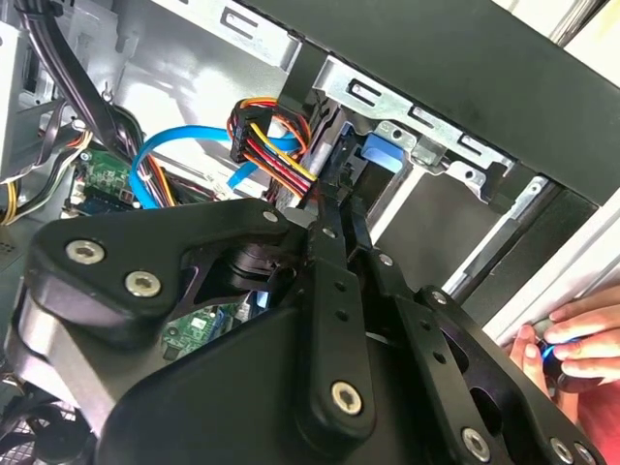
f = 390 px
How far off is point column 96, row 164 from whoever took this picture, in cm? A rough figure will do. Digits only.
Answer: 31
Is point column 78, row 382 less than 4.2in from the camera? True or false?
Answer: True.
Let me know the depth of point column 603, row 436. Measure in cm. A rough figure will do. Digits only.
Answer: 51
